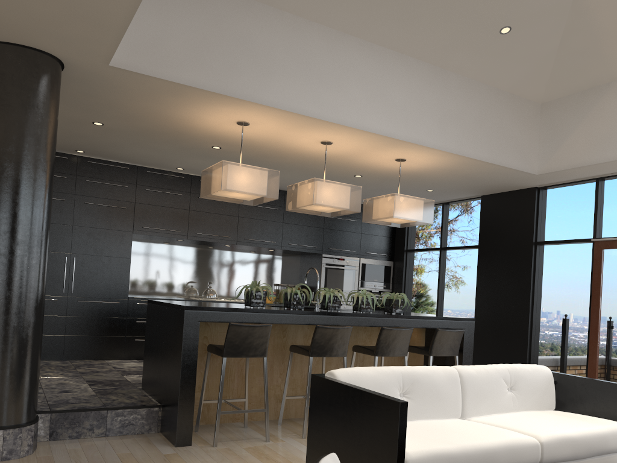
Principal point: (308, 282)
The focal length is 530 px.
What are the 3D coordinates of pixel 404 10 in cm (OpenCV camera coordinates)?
(81, -232, 454)

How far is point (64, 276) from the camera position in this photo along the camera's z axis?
6.42 metres

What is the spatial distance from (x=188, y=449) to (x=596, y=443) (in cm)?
275

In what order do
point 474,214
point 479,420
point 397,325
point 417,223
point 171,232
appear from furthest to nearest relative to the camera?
1. point 474,214
2. point 171,232
3. point 417,223
4. point 397,325
5. point 479,420

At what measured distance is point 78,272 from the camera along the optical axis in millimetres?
6521

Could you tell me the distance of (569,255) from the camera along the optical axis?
6.34 m

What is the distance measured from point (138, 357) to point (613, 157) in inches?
233

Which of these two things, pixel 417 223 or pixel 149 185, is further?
pixel 149 185

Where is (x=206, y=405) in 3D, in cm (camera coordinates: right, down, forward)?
(-91, 109, 473)

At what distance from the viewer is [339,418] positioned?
2.86m

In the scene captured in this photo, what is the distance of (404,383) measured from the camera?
10.6 ft

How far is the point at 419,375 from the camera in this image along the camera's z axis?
10.8ft

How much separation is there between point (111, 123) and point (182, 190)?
80.6 inches

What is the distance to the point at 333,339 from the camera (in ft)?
15.1

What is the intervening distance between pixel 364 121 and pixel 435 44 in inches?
40.3

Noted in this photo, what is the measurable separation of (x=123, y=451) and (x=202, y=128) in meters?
3.00

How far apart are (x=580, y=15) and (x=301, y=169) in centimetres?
325

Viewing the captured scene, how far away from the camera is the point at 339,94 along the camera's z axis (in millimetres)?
4718

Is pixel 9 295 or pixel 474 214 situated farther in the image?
pixel 474 214

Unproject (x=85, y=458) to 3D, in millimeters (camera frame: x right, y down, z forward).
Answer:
(-1525, 1202, 3635)

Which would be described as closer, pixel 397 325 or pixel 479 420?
pixel 479 420

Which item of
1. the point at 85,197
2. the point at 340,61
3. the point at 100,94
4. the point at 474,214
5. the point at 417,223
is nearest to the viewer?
the point at 100,94

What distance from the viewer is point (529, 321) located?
21.8 ft
